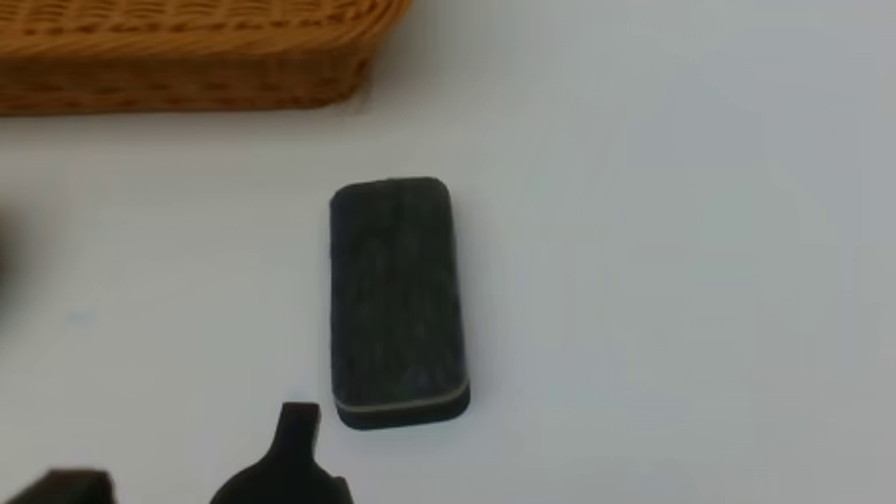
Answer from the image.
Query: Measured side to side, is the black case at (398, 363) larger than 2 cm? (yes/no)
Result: Yes.
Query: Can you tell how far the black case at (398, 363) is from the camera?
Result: Roughly 42.7 cm.
